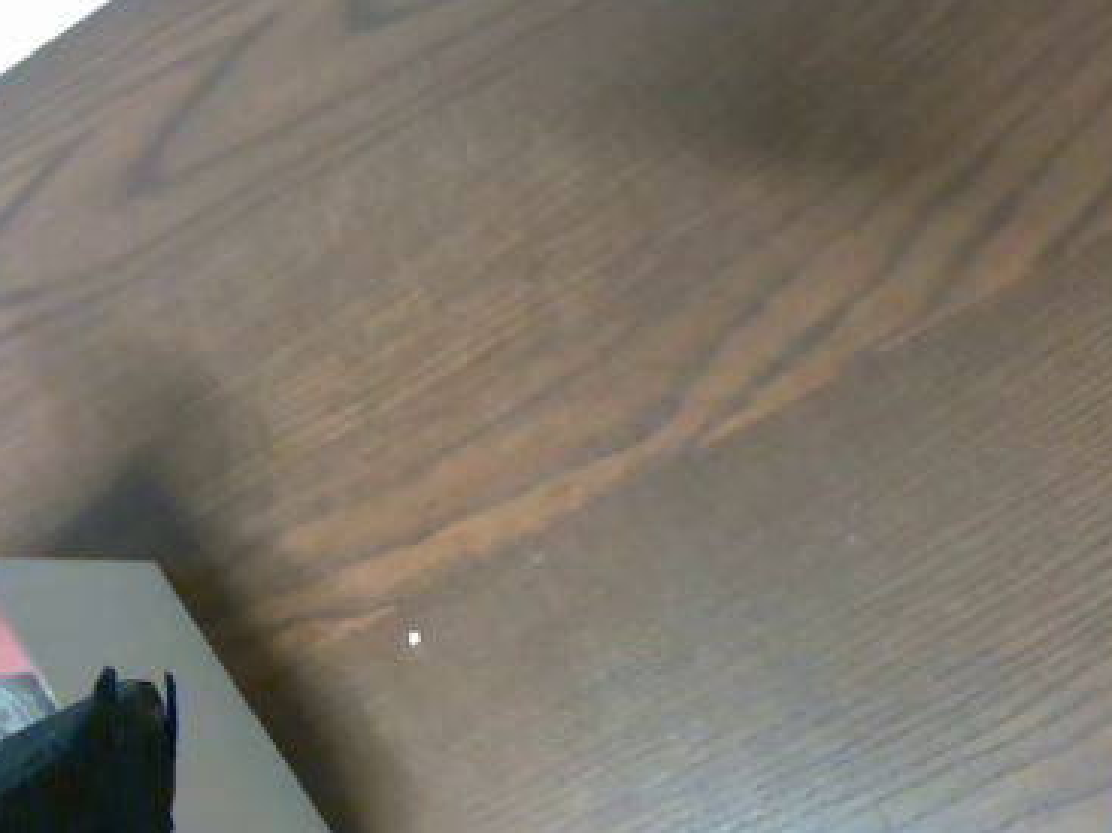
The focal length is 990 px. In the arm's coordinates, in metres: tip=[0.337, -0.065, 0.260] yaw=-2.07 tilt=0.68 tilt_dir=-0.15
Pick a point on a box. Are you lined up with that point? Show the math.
Box: at (59, 619)
Going straight down, the gripper lands at: (855, 655)
Offset right in the image ≈ -0.279 m
Offset up in the image ≈ 0.008 m
Image right, in the arm's axes = (cos(yaw), sin(yaw)) = (cos(-2.07), sin(-2.07)) = (-0.479, -0.878)
Image up, in the arm's axes = (-sin(yaw), cos(yaw)) = (0.878, -0.479)
Move = offset right · image right + offset up · image up = -0.279 · (-0.479, -0.878) + 0.008 · (0.878, -0.479) = (0.141, 0.241) m
Target = tip + move = (0.337, -0.065) + (0.141, 0.241) = (0.478, 0.176) m
Length of the move = √(0.141² + 0.241²) = 0.279 m
Lined up (within 0.02 m)? 0.279 ≥ 0.02, so no
